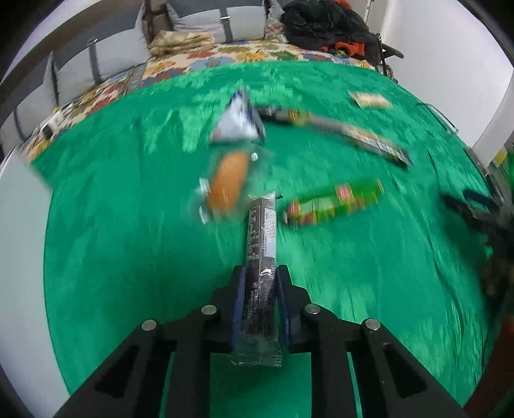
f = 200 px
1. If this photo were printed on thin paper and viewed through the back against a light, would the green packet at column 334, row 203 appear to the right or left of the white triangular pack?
left
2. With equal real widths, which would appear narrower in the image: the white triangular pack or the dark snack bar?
the white triangular pack
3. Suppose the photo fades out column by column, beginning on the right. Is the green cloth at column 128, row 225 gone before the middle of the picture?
no
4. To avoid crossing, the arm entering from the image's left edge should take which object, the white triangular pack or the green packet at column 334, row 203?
the white triangular pack
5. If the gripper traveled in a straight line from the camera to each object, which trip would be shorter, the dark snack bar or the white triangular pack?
the dark snack bar
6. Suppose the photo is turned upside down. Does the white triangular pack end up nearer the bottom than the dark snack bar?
yes
